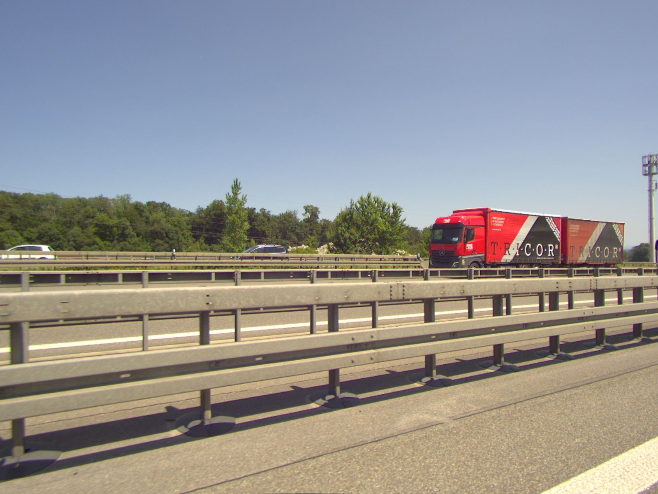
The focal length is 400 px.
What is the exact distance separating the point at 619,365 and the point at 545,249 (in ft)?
82.4

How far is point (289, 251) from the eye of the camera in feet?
82.9

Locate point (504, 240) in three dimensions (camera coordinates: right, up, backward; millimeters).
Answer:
(10871, 377, -25801)

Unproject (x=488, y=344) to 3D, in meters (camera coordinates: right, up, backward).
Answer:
(2.10, -1.25, -5.49)

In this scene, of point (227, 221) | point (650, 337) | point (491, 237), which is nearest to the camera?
point (650, 337)

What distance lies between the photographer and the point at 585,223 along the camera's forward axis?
30.8 m

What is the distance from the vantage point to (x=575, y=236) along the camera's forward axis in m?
30.2

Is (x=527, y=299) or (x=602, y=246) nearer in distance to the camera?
(x=527, y=299)

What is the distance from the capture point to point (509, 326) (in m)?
5.13

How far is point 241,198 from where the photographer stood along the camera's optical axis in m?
76.4

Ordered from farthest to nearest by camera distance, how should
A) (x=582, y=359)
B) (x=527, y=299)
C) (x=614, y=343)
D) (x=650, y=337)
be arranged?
1. (x=527, y=299)
2. (x=650, y=337)
3. (x=614, y=343)
4. (x=582, y=359)

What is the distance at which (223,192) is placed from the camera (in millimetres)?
75752

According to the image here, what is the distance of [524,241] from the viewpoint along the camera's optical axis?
2697 centimetres

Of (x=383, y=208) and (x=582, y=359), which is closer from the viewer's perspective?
(x=582, y=359)

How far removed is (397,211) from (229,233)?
35948 millimetres

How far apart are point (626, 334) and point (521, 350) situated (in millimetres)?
2812

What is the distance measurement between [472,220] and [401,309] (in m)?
16.0

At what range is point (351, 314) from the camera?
9.54m

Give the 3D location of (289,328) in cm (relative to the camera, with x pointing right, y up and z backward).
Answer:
(-75, -148, -759)

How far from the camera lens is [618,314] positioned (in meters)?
6.50

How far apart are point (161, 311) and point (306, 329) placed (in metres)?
3.97

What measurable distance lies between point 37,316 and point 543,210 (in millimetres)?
30236
